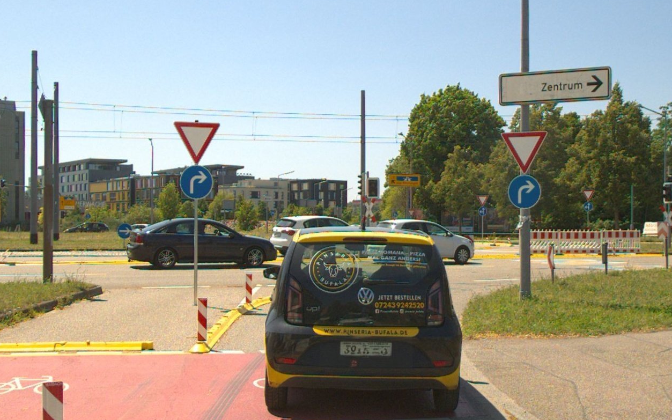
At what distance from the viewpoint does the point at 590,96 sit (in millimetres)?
15644

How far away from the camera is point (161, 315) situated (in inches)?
553

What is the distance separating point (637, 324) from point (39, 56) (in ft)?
114

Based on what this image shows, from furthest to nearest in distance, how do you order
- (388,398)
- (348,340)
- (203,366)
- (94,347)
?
(94,347), (203,366), (388,398), (348,340)

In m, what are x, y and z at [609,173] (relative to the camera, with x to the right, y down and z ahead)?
(22.03, -2.80, 69.78)

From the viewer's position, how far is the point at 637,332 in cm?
1238

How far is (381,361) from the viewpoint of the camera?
256 inches

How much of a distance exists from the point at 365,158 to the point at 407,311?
46159mm

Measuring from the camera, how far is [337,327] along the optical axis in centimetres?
659

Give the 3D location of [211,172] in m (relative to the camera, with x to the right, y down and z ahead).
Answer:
(-2.32, -0.66, 16.16)

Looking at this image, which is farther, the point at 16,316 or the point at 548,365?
the point at 16,316

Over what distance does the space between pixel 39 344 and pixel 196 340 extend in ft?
6.28

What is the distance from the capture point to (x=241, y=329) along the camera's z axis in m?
12.5

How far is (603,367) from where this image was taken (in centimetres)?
907

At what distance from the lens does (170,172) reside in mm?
15972

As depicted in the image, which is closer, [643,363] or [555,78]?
[643,363]

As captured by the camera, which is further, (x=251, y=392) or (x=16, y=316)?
(x=16, y=316)

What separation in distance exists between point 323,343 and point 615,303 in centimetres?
963

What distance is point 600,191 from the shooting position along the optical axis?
69.7 metres

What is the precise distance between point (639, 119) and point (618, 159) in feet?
17.8

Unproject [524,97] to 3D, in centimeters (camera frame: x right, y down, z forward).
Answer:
(350, -199, 1613)

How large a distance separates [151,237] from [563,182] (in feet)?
172

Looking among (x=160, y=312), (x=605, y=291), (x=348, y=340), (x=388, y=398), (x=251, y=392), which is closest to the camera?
(x=348, y=340)
